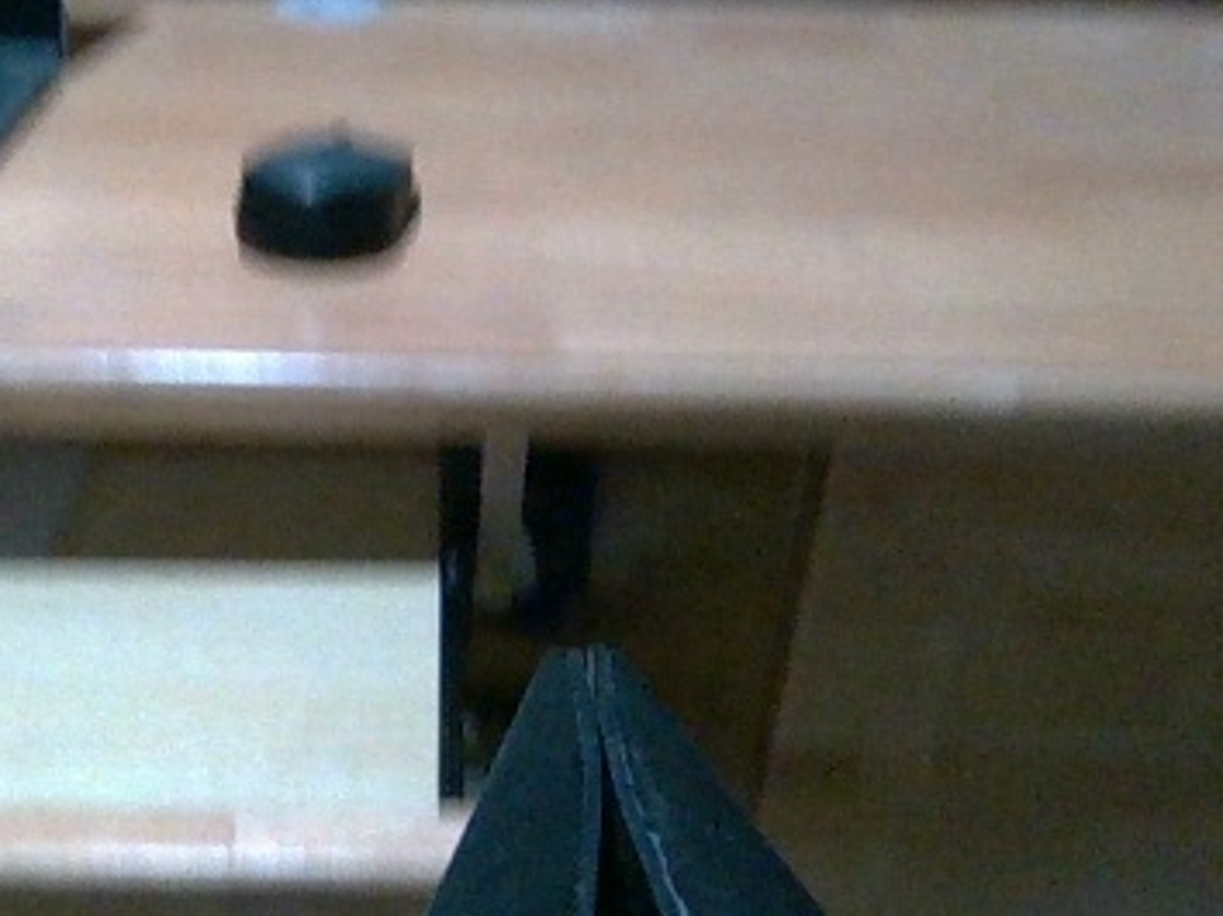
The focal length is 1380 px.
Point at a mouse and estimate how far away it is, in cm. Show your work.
Pixel: (326, 198)
Edges: (240, 195), (419, 195)
Span in pixels = 419 - 240 = 179 px
True span ≈ 6.5 cm
Distance = focal length * true span / span in pixels = 1380 * 6.5 / 179 = 50.1 cm
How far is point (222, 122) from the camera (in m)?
0.606
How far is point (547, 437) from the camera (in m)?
0.421
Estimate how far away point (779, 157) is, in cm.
57.9
